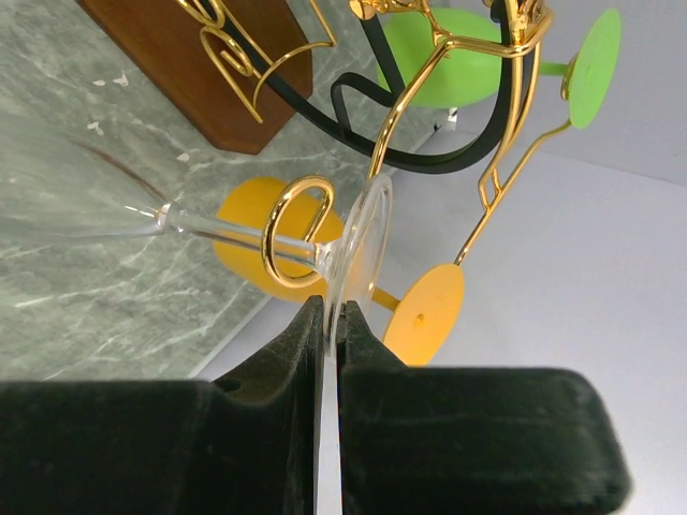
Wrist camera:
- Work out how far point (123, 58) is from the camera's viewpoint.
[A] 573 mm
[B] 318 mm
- B
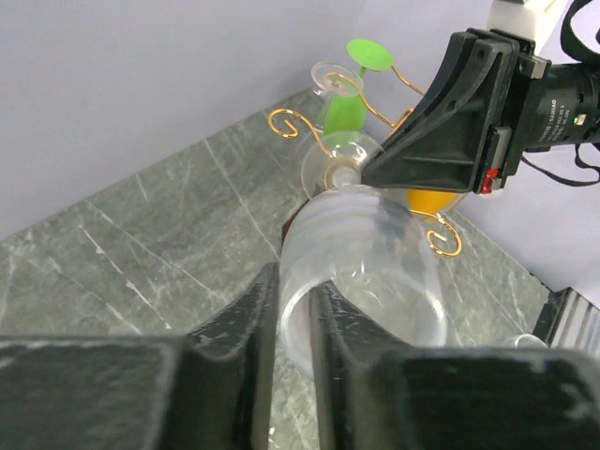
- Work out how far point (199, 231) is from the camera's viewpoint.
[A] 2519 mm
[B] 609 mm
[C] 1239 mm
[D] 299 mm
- B
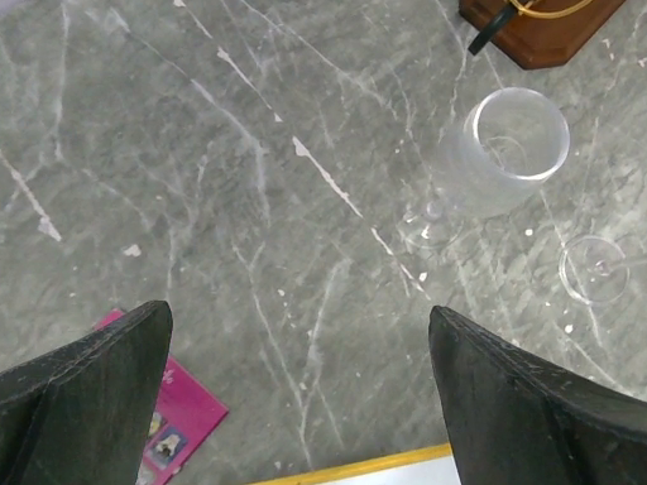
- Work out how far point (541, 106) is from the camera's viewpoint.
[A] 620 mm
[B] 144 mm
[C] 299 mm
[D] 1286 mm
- C
